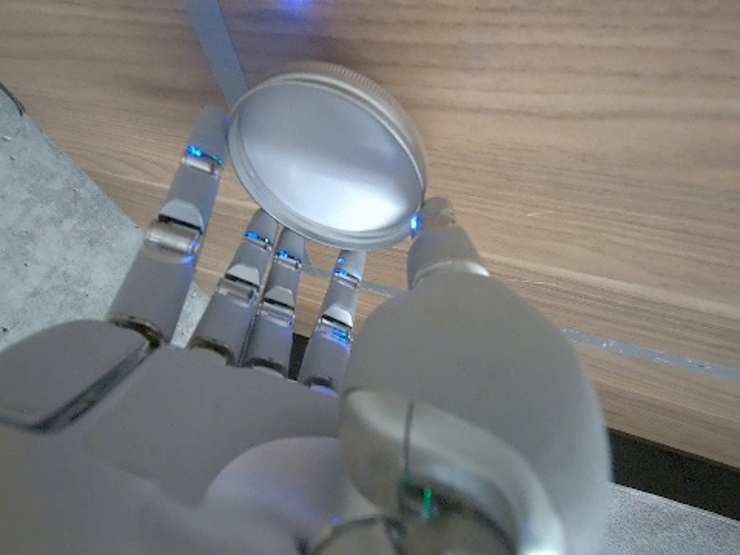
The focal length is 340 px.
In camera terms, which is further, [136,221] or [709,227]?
[136,221]

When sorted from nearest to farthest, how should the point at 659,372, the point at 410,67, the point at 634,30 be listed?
the point at 634,30 < the point at 410,67 < the point at 659,372

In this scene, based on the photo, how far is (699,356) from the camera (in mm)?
283

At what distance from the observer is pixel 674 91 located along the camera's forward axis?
13.9cm

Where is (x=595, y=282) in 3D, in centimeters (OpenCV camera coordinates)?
(14.4, 0.4, 24.2)

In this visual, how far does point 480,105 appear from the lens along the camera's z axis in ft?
0.52

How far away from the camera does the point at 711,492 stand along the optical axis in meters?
0.46

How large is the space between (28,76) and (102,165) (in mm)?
82

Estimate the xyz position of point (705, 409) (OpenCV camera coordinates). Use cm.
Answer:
(30.5, 11.3, 35.5)

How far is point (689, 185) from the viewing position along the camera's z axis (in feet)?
0.55

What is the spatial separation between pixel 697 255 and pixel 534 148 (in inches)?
4.22

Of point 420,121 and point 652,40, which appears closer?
point 652,40

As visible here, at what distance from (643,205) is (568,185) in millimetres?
35

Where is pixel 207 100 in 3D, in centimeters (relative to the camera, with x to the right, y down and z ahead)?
(-9.7, -9.6, 19.3)

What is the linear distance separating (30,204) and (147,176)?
0.353 ft

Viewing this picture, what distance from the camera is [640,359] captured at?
0.31 metres

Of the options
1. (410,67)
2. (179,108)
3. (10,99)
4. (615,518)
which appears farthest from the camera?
(615,518)

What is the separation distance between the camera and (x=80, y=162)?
29.1cm

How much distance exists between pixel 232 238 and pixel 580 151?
0.29m

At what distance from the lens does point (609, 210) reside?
19.0 cm

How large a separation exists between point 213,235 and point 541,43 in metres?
0.31

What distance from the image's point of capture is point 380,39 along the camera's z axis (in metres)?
0.14
